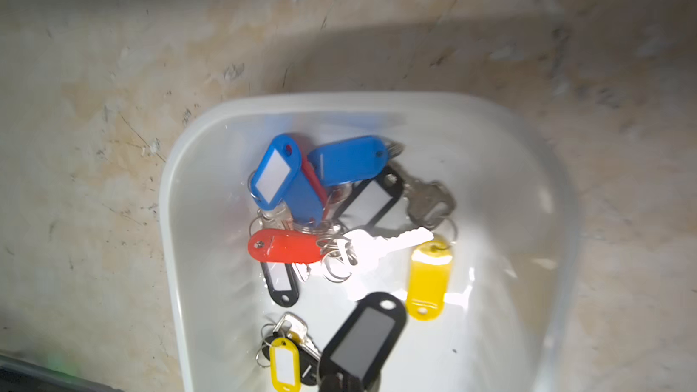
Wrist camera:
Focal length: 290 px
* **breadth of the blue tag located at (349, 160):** 21 millimetres
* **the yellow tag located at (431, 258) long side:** 47 millimetres
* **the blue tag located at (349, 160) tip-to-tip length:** 41 millimetres
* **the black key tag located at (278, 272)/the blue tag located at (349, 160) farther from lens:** The black key tag
